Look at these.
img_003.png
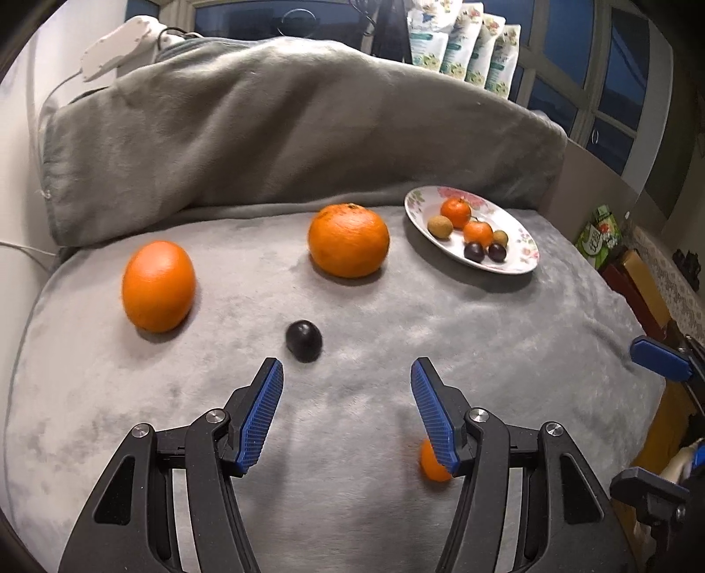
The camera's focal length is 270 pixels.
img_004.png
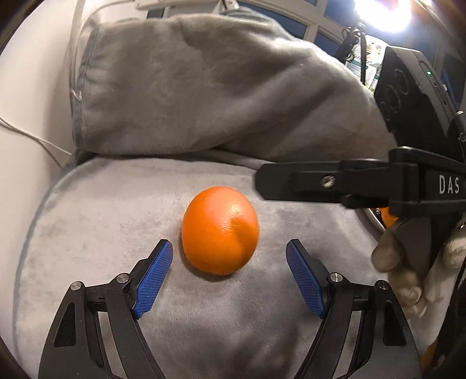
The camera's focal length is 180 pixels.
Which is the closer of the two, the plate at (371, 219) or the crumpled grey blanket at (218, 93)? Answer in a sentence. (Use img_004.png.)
Checking the plate at (371, 219) against the crumpled grey blanket at (218, 93), the one with less depth is the crumpled grey blanket.
